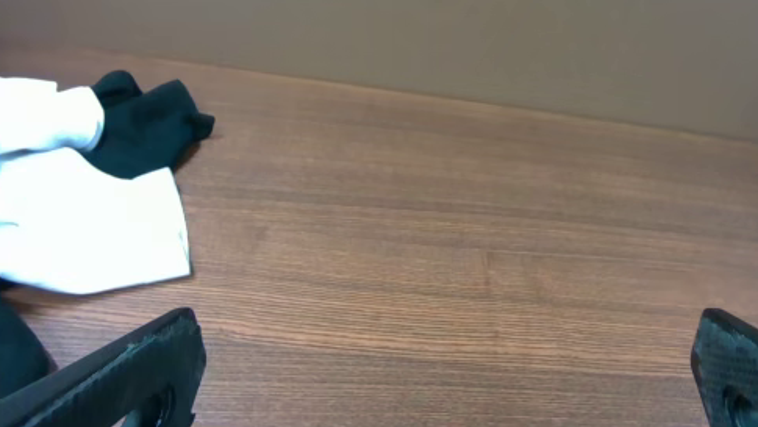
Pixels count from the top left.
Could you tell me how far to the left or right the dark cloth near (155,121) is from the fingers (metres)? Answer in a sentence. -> The side-to-side move that centers the gripper on the dark cloth near (155,121) is 0.256 m to the left.
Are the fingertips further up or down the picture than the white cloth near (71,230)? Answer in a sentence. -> The fingertips are further down in the picture.
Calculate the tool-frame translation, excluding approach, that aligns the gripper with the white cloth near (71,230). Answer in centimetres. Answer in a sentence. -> The sideways and vertical offset from the gripper's axis to the white cloth near (71,230) is 24.1 cm to the left and 11.0 cm down.
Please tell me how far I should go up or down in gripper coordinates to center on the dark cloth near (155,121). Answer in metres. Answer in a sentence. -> For the arm to point straight at the dark cloth near (155,121), its up/down shift in the gripper's frame is 0.093 m down.
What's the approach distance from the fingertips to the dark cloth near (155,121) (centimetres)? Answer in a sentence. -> Ignoring sideways offset, the dark cloth near (155,121) is ahead of the fingertips along the approach axis by 33.1 cm.
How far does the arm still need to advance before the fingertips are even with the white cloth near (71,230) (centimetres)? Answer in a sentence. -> The remaining forward travel before the fingers are even with the white cloth near (71,230) is 19.2 cm.
